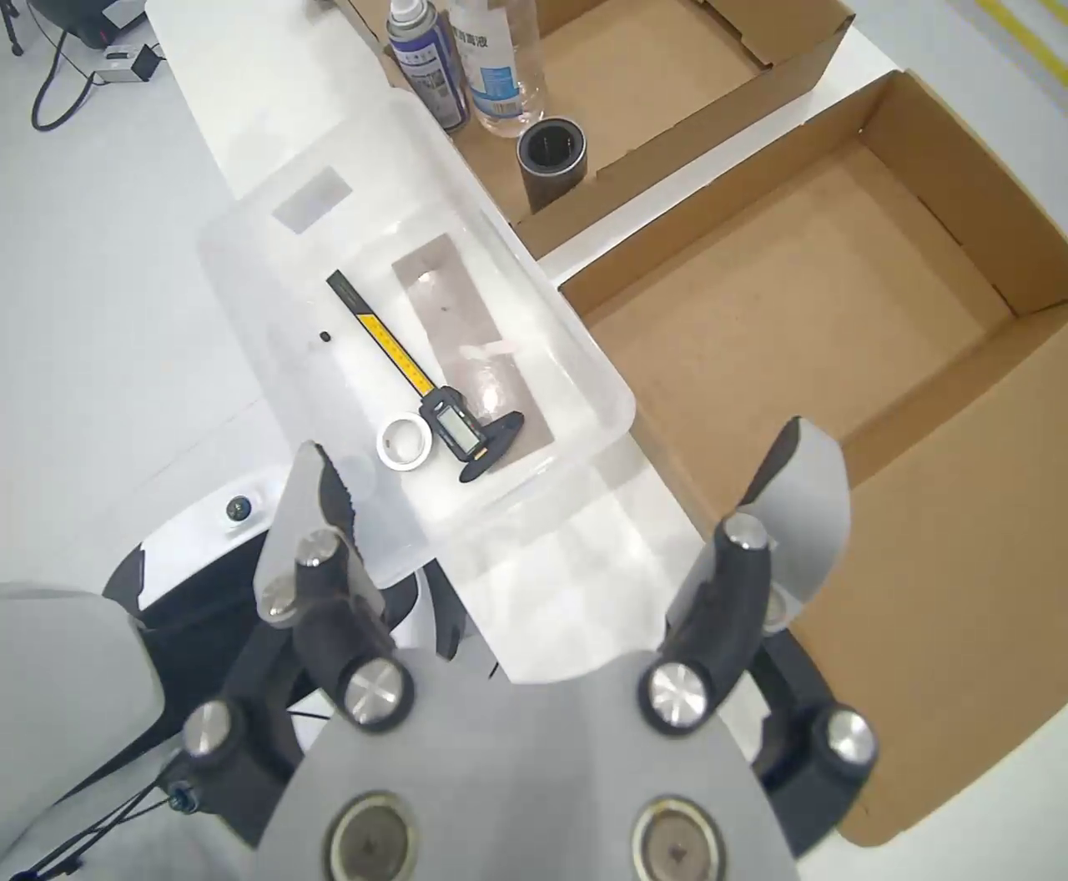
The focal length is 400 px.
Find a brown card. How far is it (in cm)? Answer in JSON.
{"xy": [450, 300], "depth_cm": 35.3}
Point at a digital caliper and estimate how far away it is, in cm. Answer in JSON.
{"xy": [391, 349], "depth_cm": 34.7}
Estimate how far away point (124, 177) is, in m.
1.387
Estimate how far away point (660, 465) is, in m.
0.287
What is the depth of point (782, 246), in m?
0.319
